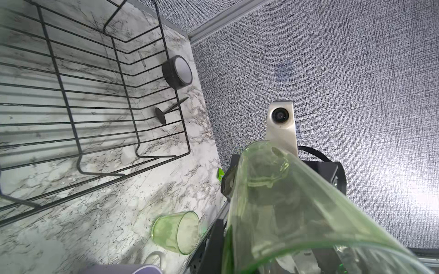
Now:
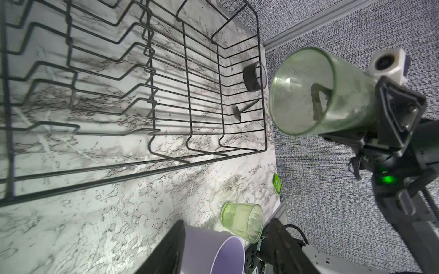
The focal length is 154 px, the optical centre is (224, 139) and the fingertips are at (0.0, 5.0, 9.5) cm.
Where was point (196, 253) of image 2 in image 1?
out of view
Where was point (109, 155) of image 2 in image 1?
out of view
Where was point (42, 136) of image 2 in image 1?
out of view
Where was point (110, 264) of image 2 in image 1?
out of view
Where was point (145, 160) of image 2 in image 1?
out of view
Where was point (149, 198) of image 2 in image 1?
[12, 258]
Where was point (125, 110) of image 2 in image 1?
out of view
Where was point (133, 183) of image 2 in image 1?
out of view
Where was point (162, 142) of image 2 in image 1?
[29, 174]
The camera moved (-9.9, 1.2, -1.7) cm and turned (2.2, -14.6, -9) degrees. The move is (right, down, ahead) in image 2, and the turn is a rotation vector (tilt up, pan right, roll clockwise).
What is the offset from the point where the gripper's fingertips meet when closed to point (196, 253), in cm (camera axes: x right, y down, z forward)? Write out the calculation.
Match in image 1: out of view, so can't triangulate
Depth by eye: about 23.3 cm
Right of the camera: about -4.2 cm
Down from the camera: about 16.2 cm
Offset = (right, down, depth) - fingertips = (-4.2, 16.2, 23.3) - (0.0, 5.0, 9.5) = (-4.2, 11.2, 13.8) cm
Is that point where the fingertips would close? no
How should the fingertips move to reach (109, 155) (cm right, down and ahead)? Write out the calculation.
Match in image 1: out of view, so can't triangulate
Depth by eye: about 22.9 cm
Right of the camera: about -17.1 cm
Down from the camera: about 2.2 cm
Offset = (right, down, depth) - fingertips = (-17.1, 2.2, 22.9) - (0.0, 5.0, 9.5) = (-17.1, -2.8, 13.4) cm
Is that point where the fingertips would close? no
